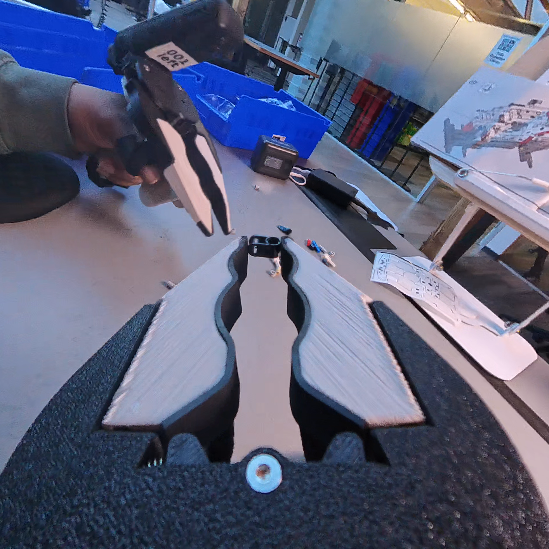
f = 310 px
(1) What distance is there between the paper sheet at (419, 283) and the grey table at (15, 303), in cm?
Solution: 46.5 centimetres
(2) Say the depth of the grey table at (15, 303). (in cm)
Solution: 21.3 centimetres
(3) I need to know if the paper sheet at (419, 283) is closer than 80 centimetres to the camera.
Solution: yes
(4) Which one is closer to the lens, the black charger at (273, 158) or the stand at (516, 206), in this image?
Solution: the stand
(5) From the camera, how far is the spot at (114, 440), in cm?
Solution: 6.0 centimetres
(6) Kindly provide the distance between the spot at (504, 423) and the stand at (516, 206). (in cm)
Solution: 23.6 centimetres
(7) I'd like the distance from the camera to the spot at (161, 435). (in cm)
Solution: 6.2 centimetres
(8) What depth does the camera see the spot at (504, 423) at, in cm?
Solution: 32.4 centimetres
